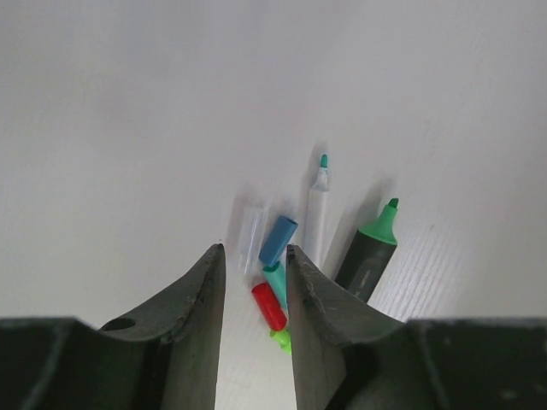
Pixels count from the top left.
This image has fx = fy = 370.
Query: what is distance of the spot at (439,102) to the camera
A rough figure will do. Tell me briefly.
Result: Around 226 millimetres.
Query: which one is more distant the spot at (324,226) or the spot at (82,50)
Answer in a sentence.
Result: The spot at (324,226), it's more distant.
Query: What's the distance to the spot at (65,310) from the camera position? A rough figure will do. Tell me briefly.
Result: 216 millimetres, roughly.
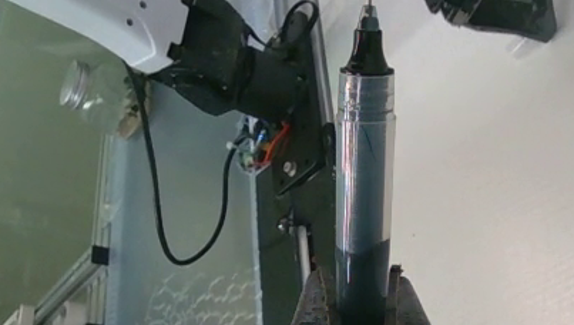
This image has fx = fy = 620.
Query: what is distance of the spot at (550,204) to the camera
A rough figure will do. Tell me briefly.
Result: Around 355 millimetres.
Query: which one is more distant the spot at (513,37) or the spot at (0,90)
Answer in a sentence.
Result: The spot at (0,90), it's more distant.
Query: What's the distance to the spot at (376,150) from the camera position? A rough figure will do. Tell me briefly.
Result: 100 millimetres, roughly.
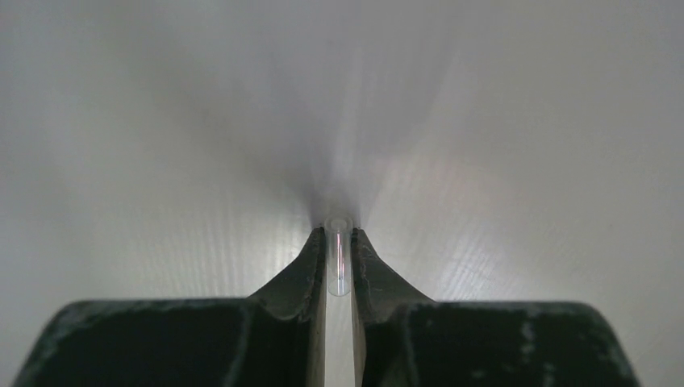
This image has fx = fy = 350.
Query: what is distance of the spot at (39,122) to the camera
A rough figure will do. Tell me briefly.
Result: Around 116 millimetres.
Query: which one is more distant the spot at (366,284) or the spot at (560,108)
Answer in a sentence.
Result: The spot at (560,108), it's more distant.
Query: What's the distance to the spot at (83,280) from the camera position? A rough figure will do. Tell me briefly.
Result: 160 millimetres, roughly.
